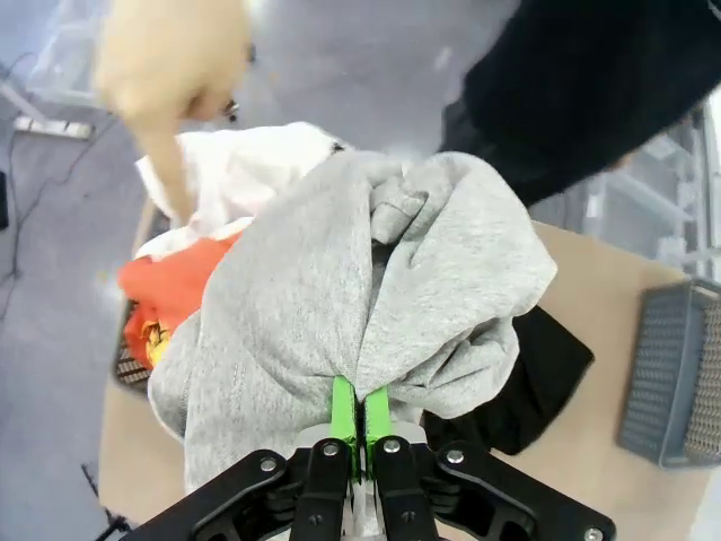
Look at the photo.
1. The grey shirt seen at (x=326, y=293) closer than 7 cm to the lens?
No
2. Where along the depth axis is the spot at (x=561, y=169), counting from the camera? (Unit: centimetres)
Approximately 68.1 cm.
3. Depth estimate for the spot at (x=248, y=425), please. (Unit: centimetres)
14.0 cm.
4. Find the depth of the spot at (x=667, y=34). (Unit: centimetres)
The spot at (x=667, y=34) sits about 32.1 cm away.
